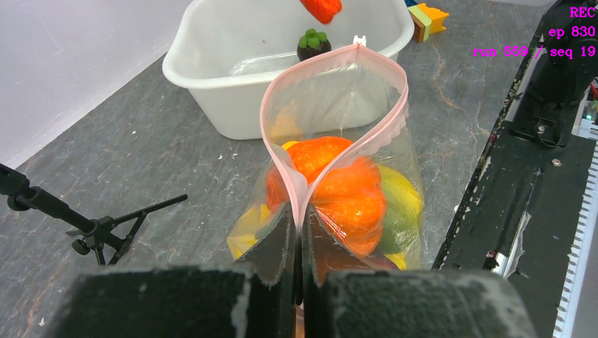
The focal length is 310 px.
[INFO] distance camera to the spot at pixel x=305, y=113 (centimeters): 21.2
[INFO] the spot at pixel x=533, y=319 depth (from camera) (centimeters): 30.5
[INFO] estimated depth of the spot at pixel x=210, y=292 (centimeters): 3.2
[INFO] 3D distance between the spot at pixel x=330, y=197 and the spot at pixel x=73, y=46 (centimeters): 68.8
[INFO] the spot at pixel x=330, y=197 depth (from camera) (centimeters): 16.2
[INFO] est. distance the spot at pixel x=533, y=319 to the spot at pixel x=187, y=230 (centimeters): 42.1
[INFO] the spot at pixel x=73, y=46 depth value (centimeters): 59.4
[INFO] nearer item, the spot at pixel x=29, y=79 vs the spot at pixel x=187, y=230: spot at pixel x=187, y=230
